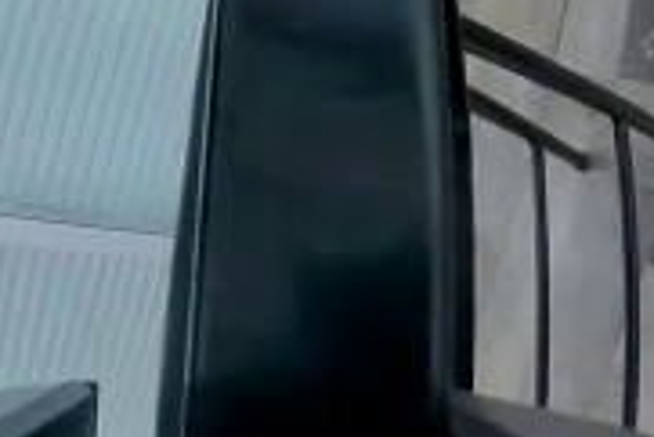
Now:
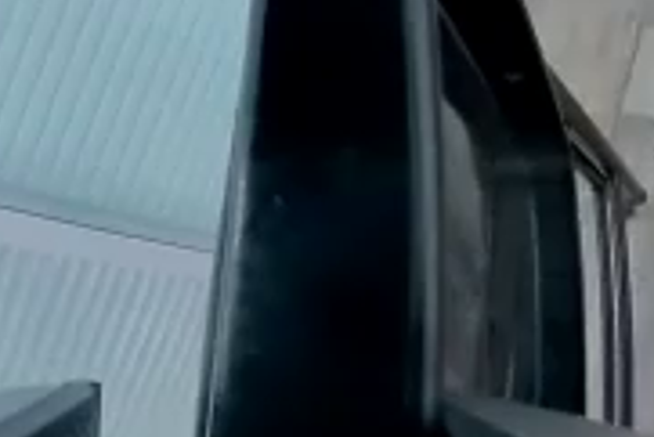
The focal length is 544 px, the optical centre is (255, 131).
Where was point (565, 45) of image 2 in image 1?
[501, 12]
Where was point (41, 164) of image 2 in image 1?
out of view
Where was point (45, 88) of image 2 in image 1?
out of view
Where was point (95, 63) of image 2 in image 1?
[34, 84]
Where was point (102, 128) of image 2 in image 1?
[48, 138]
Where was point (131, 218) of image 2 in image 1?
[84, 212]
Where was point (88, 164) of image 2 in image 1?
[39, 169]
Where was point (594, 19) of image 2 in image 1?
out of view
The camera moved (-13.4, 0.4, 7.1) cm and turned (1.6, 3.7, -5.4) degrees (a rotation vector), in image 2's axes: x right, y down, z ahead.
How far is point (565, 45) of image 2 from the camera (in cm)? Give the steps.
Same point in image 1: (501, 12)
Lens distortion: too large to triangulate
Depth by eye ≈ 80.3 cm
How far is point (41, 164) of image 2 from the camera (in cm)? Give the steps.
Same point in image 1: out of view, so can't triangulate
Depth by eye ≈ 51.2 cm
